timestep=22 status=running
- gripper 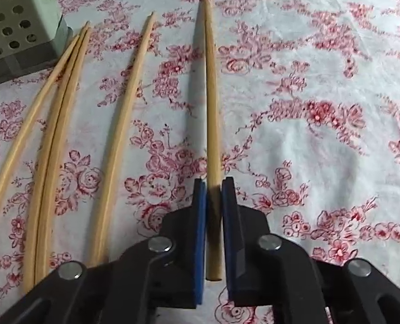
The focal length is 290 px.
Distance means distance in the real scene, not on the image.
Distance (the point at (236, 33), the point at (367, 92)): 11.2 cm
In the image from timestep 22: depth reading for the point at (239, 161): 15.3 cm
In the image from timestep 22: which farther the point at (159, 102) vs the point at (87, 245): the point at (159, 102)
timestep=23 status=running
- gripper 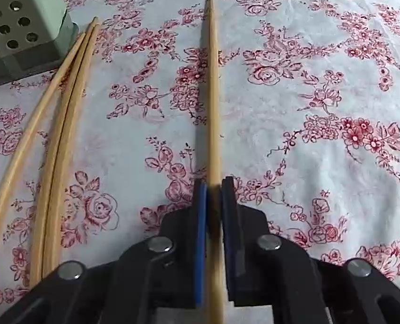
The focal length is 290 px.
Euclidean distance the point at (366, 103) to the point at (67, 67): 20.3 cm
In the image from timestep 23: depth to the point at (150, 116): 16.1 cm
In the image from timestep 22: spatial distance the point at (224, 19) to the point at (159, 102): 10.7 cm
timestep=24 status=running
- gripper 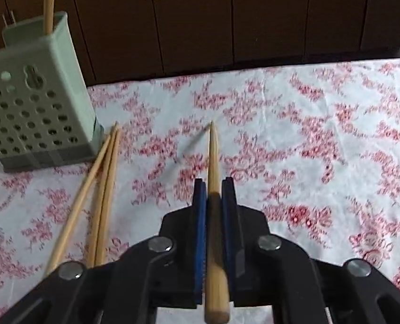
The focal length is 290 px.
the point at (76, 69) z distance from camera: 24.6 cm
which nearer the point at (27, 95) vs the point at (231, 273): the point at (231, 273)
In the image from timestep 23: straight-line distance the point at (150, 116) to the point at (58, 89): 7.6 cm
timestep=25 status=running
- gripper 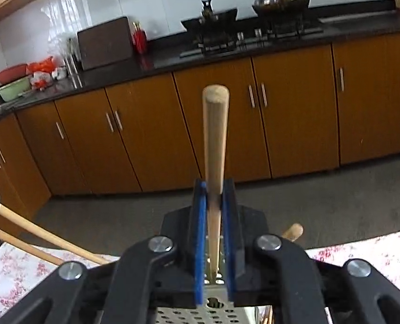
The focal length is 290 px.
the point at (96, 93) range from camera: 143.8 cm
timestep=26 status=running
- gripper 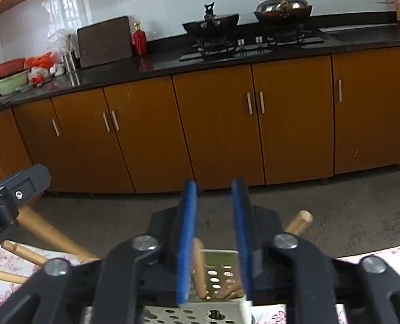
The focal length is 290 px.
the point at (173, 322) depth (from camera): 27.6 cm
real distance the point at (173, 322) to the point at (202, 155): 125.9 cm
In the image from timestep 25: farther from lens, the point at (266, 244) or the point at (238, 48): the point at (238, 48)
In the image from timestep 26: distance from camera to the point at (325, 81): 121.3 cm
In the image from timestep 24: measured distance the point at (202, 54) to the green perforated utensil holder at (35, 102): 131.8 cm
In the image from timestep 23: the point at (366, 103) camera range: 15.2 cm
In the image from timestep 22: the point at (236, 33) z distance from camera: 21.4 cm
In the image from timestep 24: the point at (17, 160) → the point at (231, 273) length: 29.2 cm
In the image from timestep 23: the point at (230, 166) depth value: 14.1 cm
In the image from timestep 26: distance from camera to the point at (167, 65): 134.6 cm
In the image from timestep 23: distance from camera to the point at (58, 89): 18.0 cm
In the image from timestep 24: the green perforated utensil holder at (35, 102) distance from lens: 22.8 cm
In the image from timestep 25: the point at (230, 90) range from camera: 131.6 cm
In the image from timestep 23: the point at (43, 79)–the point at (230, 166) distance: 15.3 cm
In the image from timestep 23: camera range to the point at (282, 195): 13.1 cm
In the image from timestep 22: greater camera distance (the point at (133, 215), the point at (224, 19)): the point at (224, 19)
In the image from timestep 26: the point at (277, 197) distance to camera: 152.2 cm
